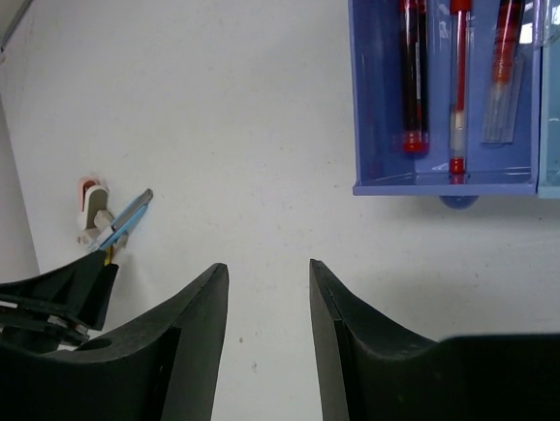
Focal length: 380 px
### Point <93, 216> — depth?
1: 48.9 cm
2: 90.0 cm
1

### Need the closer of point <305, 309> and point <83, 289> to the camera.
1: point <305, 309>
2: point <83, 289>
1

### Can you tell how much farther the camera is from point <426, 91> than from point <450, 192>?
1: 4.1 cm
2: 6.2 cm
2

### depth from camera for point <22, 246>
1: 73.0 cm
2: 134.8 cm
1

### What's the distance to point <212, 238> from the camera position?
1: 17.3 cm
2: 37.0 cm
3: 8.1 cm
2

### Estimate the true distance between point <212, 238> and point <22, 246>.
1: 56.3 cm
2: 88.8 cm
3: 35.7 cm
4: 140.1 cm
1

